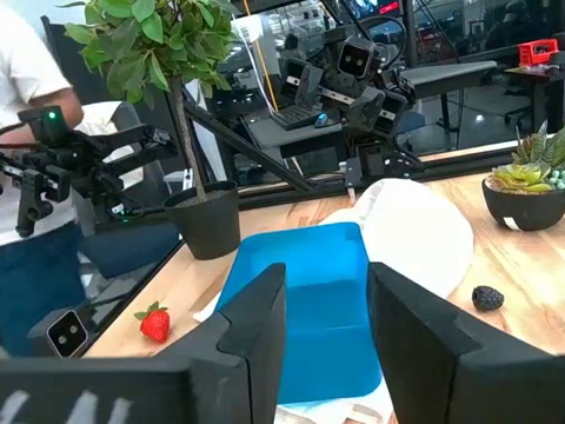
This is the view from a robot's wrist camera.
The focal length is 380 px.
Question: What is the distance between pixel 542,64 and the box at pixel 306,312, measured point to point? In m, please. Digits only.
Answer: 2.792

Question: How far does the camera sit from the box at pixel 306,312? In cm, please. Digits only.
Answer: 38.7

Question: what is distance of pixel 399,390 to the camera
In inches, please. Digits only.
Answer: 3.2

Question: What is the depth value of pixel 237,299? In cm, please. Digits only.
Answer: 8.1

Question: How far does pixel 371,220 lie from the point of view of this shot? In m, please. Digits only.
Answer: 0.519

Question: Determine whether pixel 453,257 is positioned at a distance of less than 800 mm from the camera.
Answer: yes

